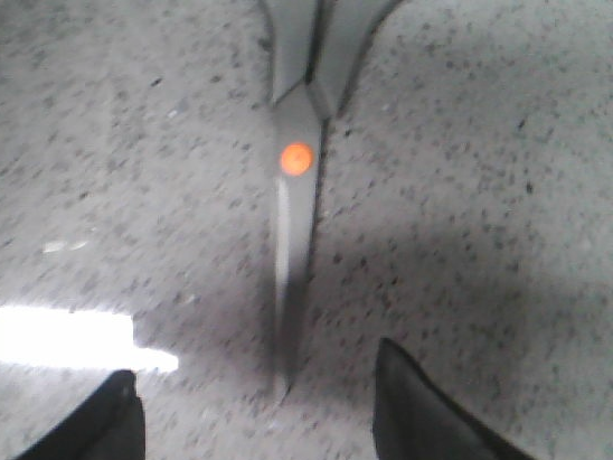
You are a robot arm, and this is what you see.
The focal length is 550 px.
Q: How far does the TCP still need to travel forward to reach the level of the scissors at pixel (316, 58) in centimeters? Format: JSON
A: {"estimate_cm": 9.2}
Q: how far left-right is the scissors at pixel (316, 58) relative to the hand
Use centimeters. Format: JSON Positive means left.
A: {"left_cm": -1.7}
